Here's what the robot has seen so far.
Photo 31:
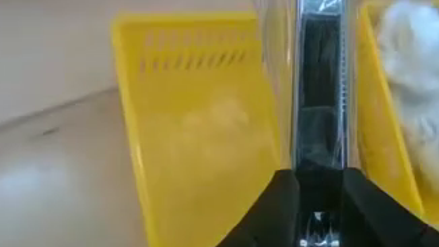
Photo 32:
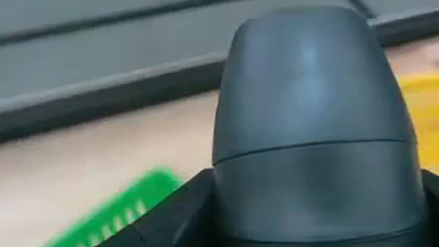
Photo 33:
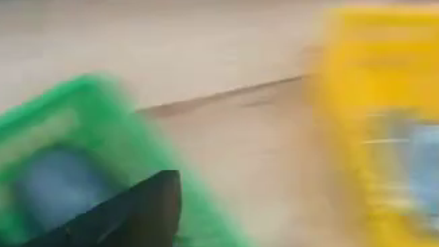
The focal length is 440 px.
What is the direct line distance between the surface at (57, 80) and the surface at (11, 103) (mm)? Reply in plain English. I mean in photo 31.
27 mm
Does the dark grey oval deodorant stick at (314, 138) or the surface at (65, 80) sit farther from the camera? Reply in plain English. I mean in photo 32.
My answer is the surface at (65, 80).
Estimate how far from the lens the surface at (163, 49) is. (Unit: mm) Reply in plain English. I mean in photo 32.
1750 mm, roughly.
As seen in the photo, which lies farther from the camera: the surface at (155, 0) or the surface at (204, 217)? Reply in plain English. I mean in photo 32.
My answer is the surface at (155, 0).
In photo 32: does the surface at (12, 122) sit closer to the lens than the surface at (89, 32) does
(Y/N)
Y
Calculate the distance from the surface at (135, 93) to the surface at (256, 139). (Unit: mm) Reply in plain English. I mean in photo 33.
They're about 76 mm apart.
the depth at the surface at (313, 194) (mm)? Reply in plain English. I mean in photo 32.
78 mm, roughly.
